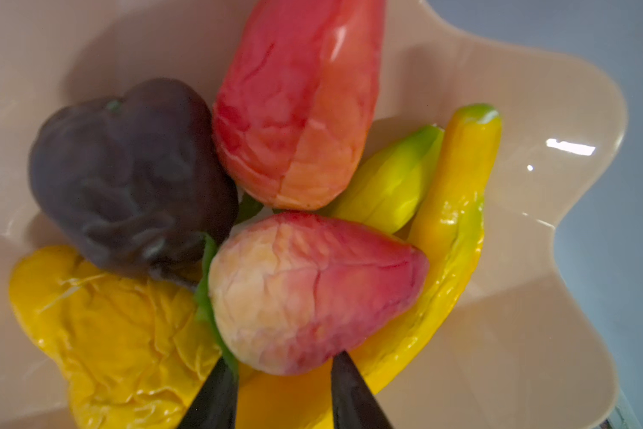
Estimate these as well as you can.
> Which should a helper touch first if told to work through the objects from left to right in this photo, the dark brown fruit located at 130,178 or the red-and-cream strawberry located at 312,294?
the dark brown fruit
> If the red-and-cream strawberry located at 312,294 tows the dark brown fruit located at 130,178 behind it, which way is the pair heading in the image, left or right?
right
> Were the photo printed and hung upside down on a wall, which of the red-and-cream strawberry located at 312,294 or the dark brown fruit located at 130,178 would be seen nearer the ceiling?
the red-and-cream strawberry
